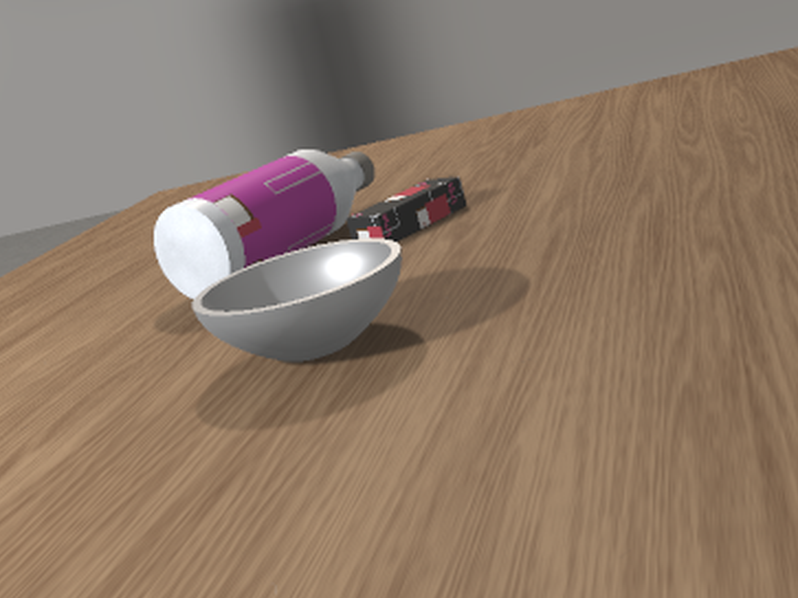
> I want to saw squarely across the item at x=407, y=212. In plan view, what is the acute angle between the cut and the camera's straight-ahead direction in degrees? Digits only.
48
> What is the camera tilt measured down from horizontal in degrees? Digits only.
16
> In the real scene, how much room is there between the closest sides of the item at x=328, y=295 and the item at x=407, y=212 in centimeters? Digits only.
12
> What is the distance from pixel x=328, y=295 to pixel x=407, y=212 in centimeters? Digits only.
25
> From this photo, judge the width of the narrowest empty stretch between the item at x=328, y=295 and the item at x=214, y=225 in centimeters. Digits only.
9
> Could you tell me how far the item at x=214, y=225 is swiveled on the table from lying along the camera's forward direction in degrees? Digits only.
37
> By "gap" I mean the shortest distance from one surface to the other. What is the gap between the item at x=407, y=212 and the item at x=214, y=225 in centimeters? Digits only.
3
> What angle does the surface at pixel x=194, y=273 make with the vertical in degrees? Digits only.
0
